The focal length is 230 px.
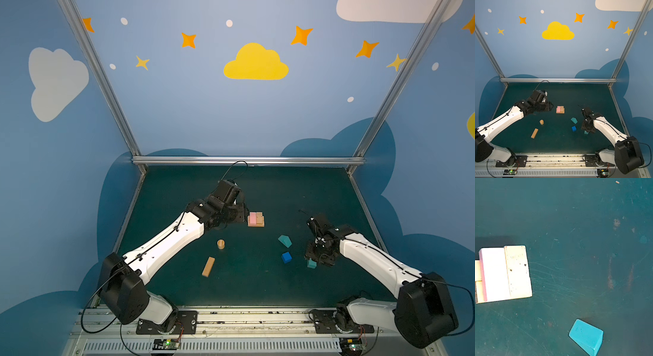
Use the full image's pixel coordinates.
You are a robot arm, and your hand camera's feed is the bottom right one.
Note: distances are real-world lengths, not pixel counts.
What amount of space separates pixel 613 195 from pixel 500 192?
0.720 ft

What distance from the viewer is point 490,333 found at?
27.3cm

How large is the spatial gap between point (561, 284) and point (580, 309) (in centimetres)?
4.8

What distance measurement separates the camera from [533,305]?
1.030 feet

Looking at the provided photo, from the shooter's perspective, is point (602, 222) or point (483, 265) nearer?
point (483, 265)

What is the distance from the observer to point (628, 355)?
0.396 metres

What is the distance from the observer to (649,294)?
451 mm

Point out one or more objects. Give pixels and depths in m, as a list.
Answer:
- pink bar (493,274): 0.260 m
- tan bar (518,271): 0.279 m

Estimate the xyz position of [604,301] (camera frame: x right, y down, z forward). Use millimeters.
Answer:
(62, 54, 388)

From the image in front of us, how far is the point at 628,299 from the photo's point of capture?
418 millimetres

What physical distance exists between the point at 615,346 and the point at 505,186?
29.0cm

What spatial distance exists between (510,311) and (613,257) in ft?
0.684

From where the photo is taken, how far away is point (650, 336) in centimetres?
43.3

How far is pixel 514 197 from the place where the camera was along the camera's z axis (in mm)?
327

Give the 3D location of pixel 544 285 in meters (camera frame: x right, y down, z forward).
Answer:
(-0.031, 0.027, 0.329)

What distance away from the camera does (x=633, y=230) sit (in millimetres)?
458
